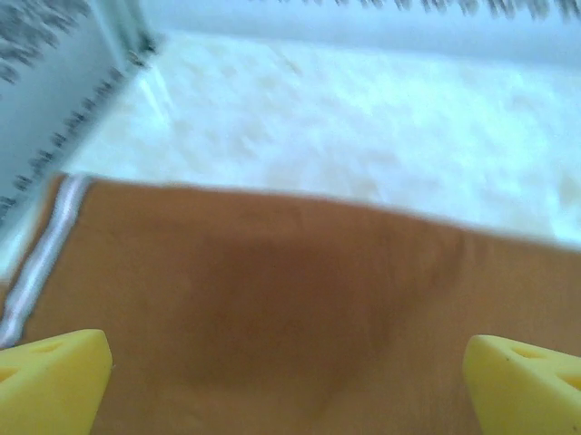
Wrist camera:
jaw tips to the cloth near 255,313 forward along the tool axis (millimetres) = 91
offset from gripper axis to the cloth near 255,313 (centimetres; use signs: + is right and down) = (-1.8, 6.5)
